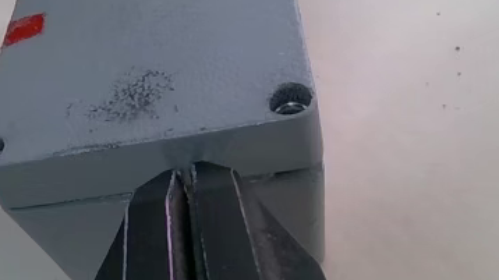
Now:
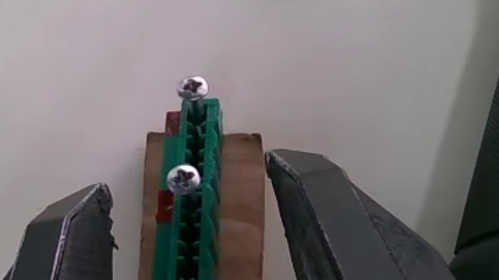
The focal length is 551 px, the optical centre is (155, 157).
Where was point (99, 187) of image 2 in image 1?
on the gripper
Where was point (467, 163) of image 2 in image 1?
out of view
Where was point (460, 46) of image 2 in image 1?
out of view
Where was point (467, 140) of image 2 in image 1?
out of view
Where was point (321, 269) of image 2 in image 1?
on the gripper
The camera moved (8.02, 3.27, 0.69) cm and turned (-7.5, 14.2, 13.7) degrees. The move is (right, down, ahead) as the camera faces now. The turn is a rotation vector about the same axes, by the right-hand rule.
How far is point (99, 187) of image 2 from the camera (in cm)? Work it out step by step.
Same point in image 1: it moves with the camera, so can't triangulate
Estimated depth ≈ 9.9 cm
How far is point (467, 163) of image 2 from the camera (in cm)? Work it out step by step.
Same point in image 1: out of view, so can't triangulate
Estimated depth ≈ 11.7 cm
